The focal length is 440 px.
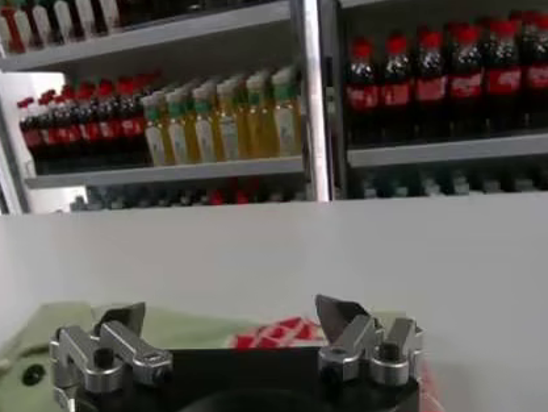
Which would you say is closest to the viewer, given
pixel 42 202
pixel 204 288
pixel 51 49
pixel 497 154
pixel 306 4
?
pixel 204 288

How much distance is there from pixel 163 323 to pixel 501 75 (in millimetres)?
909

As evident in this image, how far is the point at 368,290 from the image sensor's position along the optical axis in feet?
1.242

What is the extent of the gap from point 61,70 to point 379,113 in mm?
1127

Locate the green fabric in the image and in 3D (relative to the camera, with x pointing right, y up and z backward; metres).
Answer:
(7, 362), at (-0.206, -0.121, -0.310)

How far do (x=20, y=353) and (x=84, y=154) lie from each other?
3.370 ft

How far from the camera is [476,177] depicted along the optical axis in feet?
3.965

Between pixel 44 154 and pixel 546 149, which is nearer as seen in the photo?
pixel 546 149

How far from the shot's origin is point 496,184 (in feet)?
3.766

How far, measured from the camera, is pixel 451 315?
336 millimetres

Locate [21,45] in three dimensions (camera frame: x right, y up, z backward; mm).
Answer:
(-741, 472, -1203)

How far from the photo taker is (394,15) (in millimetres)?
1244

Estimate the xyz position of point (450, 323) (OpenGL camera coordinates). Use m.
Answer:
(0.125, -0.084, -0.328)

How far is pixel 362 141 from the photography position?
1.076 metres

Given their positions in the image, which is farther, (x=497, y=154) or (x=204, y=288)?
(x=497, y=154)

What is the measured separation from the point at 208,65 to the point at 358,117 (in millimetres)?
573

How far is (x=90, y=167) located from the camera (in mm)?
1242

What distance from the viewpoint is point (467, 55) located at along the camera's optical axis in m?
0.978
